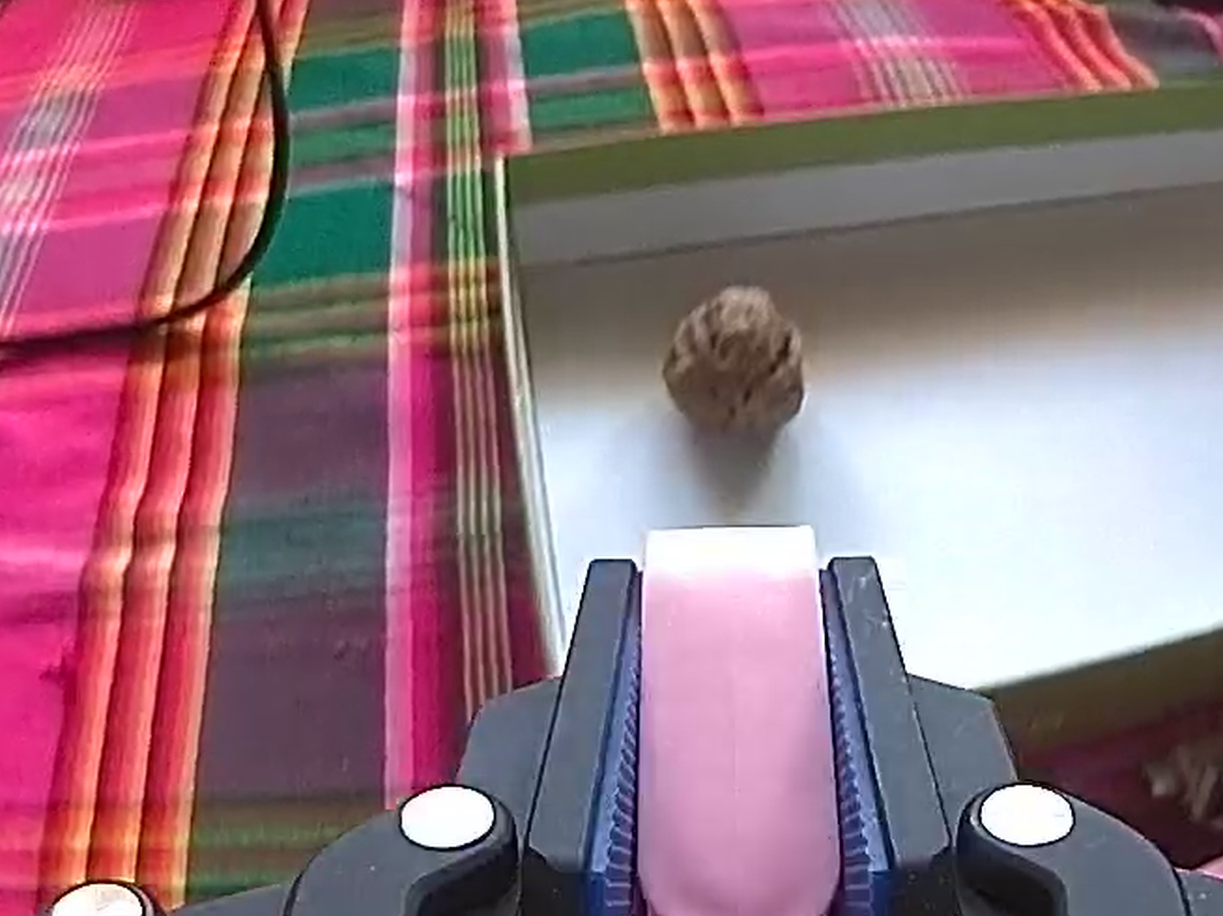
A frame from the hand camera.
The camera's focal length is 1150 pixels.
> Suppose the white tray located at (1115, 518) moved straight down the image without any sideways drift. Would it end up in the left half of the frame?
no
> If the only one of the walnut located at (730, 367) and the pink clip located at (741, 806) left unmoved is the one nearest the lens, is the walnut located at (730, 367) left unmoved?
no
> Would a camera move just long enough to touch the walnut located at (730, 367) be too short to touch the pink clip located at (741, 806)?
no
